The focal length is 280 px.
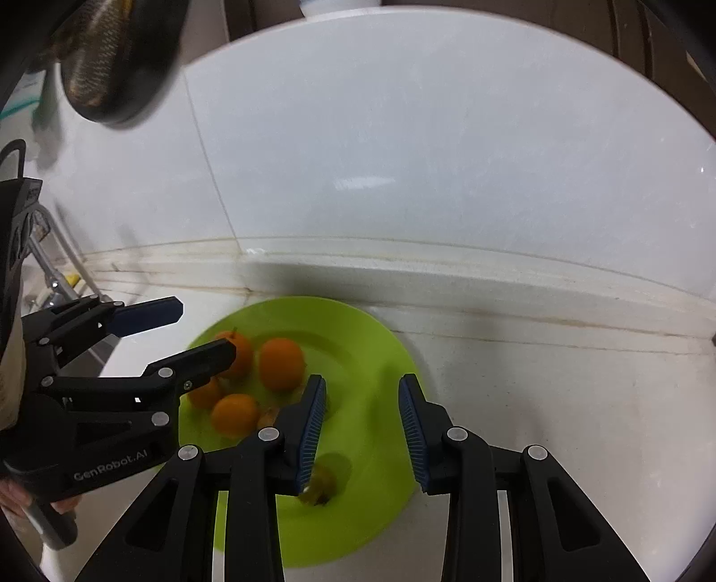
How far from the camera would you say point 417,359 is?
215mm

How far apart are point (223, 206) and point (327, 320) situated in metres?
0.148

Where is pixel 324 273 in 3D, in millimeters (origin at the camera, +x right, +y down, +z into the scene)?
(-34, -31, 247)

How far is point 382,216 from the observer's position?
0.677 ft

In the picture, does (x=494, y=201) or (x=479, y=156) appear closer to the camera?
(x=479, y=156)

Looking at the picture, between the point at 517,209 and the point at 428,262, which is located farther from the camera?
the point at 428,262

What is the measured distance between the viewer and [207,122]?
16.1cm

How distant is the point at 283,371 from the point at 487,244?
183 millimetres

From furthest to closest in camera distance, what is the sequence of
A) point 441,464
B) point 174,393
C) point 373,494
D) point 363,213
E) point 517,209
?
point 363,213 > point 517,209 > point 373,494 > point 174,393 > point 441,464

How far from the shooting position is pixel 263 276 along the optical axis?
0.875ft

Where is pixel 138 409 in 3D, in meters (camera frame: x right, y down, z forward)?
(-0.088, 0.040, 0.077)

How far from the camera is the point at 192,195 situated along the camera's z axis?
0.219 metres

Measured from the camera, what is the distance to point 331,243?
0.236 meters

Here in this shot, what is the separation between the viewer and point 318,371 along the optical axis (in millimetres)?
209

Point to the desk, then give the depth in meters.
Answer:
(560,403), 0.170 meters

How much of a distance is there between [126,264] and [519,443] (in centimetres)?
53.5

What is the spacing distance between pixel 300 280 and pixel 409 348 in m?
0.120

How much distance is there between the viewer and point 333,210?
0.212 meters
